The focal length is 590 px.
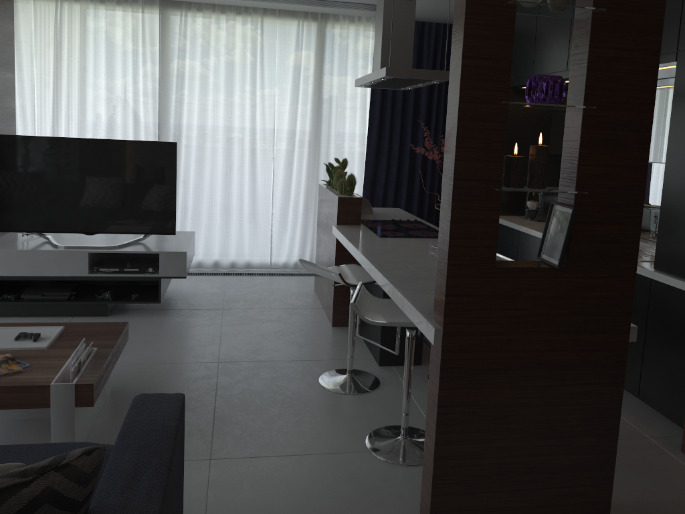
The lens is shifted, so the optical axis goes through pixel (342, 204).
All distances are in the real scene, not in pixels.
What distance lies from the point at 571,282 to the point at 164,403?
4.80 feet

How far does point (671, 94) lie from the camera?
3765mm

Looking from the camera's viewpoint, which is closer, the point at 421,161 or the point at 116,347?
the point at 116,347

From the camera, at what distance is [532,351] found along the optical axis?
212cm

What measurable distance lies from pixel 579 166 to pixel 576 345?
2.13 ft

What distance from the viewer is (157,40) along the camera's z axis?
18.2 ft

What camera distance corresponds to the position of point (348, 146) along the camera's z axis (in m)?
6.00

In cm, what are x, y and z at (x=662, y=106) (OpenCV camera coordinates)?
(208, -64, 385)

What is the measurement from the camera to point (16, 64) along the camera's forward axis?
211 inches

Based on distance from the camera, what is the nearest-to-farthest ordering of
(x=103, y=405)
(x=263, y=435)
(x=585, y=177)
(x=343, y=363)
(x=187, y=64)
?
(x=585, y=177)
(x=263, y=435)
(x=103, y=405)
(x=343, y=363)
(x=187, y=64)

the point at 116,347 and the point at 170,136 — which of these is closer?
the point at 116,347

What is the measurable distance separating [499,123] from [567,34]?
99.6 inches

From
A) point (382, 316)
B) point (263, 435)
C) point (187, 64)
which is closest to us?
point (382, 316)

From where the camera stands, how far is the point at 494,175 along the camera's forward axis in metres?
2.01

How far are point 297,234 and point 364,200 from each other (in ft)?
4.54

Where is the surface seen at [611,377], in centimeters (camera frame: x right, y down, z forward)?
(100, 64, 219)

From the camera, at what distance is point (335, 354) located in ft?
12.5

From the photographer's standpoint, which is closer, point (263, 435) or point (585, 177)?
point (585, 177)

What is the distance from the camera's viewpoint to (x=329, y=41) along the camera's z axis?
19.1 ft

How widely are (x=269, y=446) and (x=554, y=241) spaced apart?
1547 mm

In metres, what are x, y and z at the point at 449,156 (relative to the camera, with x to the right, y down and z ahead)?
(0.37, -0.16, 2.02)

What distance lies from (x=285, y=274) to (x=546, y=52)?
10.2ft

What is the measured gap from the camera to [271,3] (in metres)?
5.35
